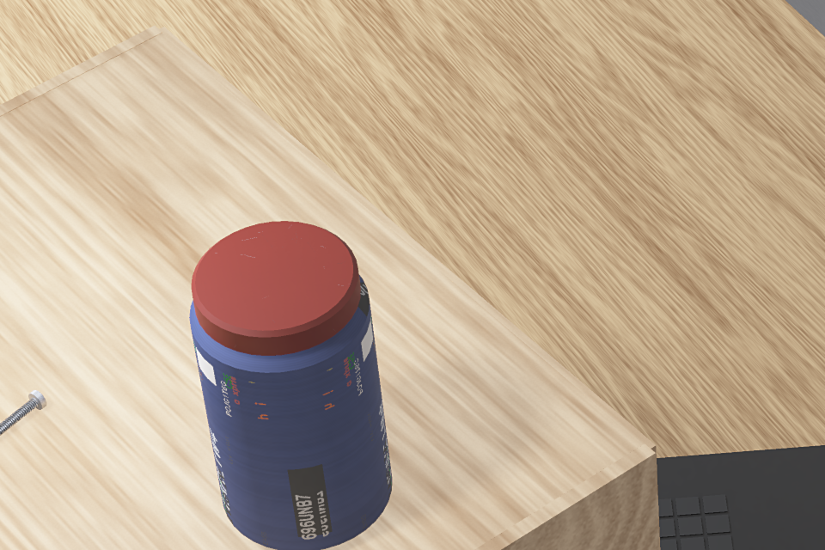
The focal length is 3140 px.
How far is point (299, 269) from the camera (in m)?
1.341
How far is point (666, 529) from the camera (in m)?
2.177
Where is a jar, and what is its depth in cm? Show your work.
Position in the image: (290, 385)
Endpoints: (203, 401), (378, 371)
Size in the image = sqrt((378 - 203)^2 + (401 - 371)^2) = 178 px
Real size ≈ 7.7 cm
Depth = focal length * real size / size in the image = 3140 * 7.7 / 178 = 135.8 cm
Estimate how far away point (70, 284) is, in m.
1.553
